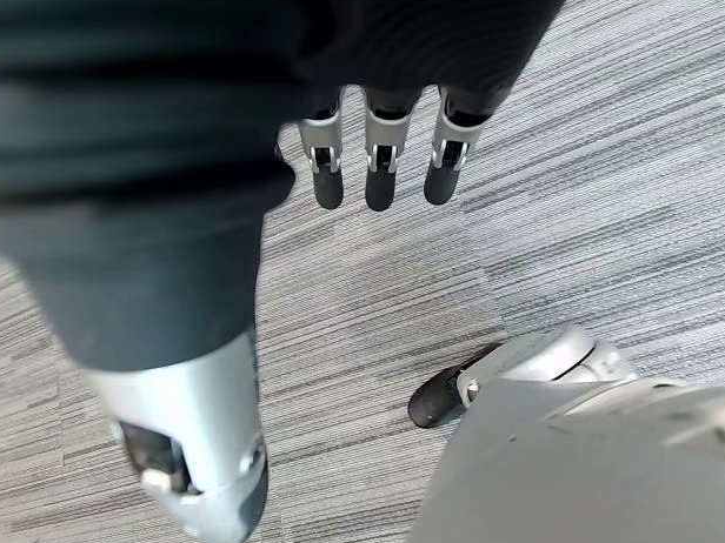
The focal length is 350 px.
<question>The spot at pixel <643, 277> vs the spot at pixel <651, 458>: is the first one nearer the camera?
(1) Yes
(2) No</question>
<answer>2</answer>
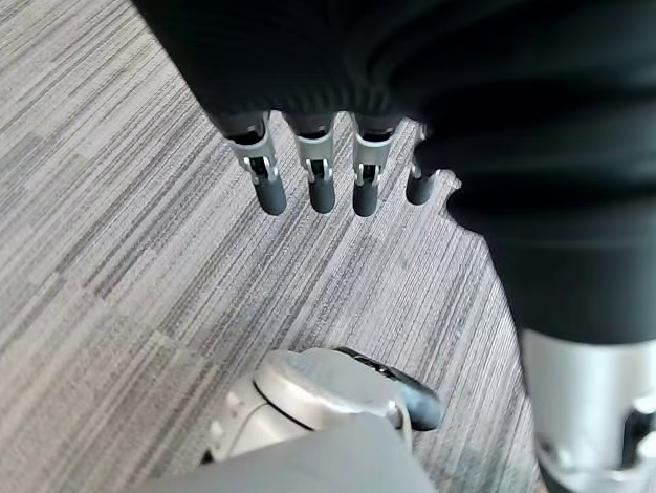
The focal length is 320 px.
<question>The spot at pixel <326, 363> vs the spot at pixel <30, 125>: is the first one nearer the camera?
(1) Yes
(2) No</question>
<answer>1</answer>
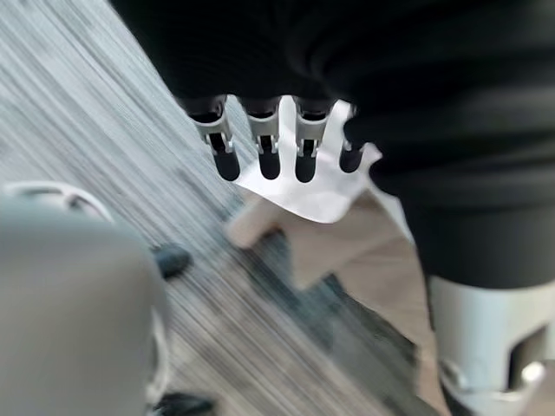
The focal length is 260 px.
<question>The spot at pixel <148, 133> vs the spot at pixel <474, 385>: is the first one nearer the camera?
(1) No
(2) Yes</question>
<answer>1</answer>
